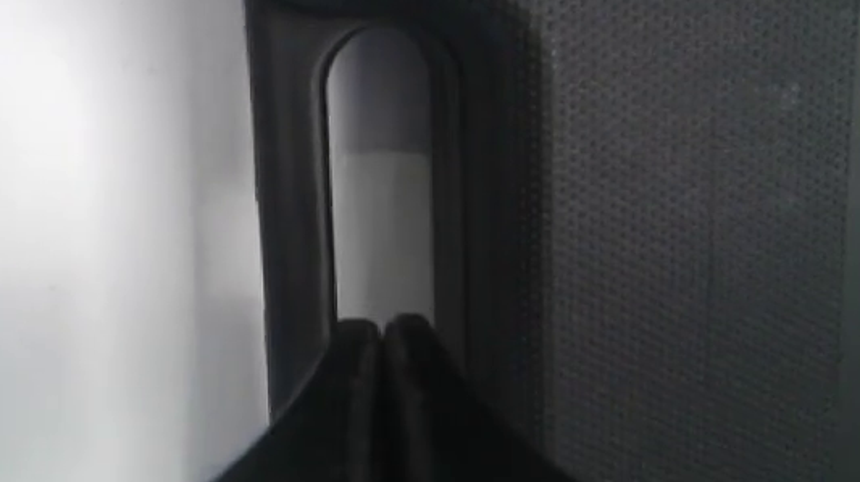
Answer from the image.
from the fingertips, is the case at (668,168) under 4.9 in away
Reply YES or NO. YES
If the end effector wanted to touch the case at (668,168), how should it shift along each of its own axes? 2.0 in to the right, 1.0 in up, 1.4 in forward
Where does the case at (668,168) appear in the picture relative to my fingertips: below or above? above
